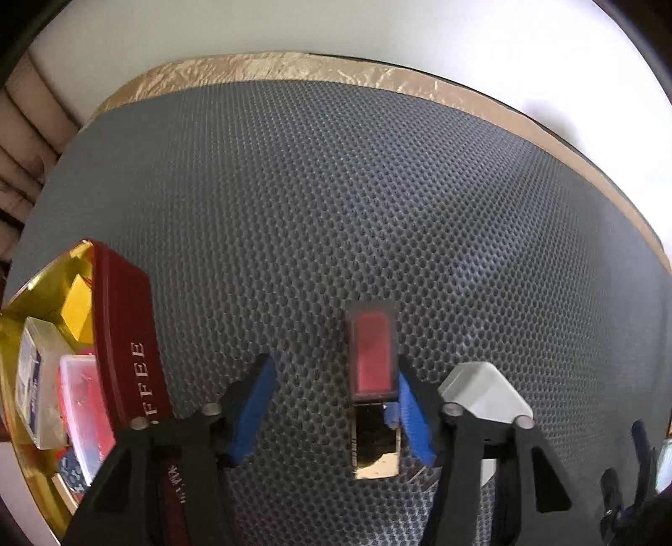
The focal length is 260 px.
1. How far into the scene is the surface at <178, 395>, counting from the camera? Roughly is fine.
about 13 cm
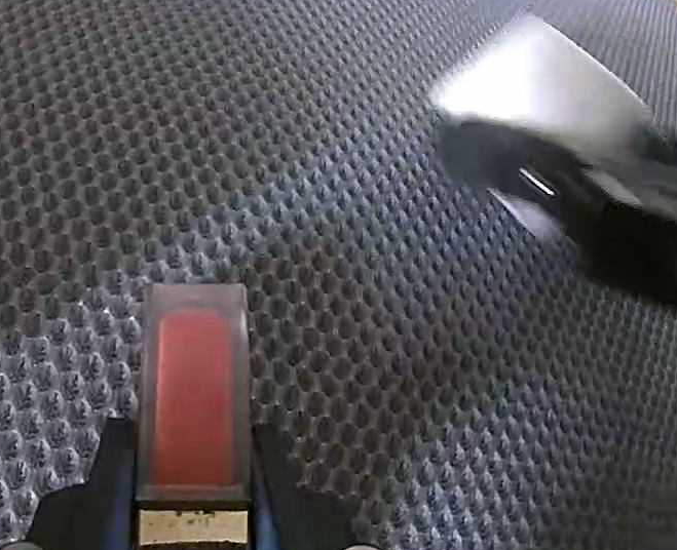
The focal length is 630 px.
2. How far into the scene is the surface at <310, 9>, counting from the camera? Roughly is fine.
about 27 cm
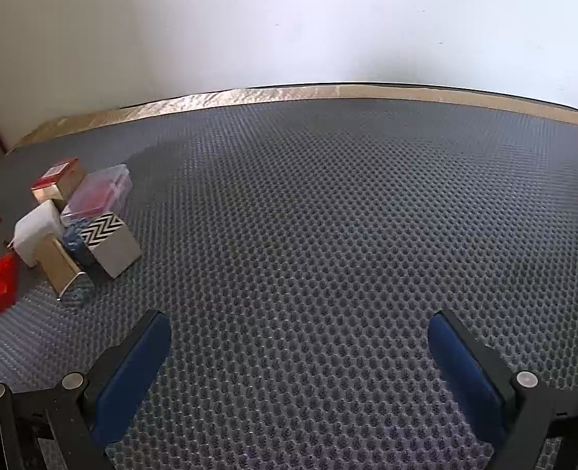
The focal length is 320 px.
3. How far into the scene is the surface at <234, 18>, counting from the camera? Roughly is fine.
about 38 cm
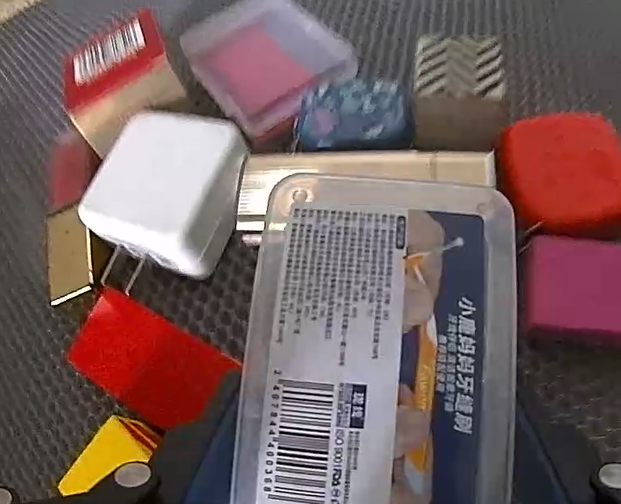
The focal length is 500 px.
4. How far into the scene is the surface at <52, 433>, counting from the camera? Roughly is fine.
about 16 cm
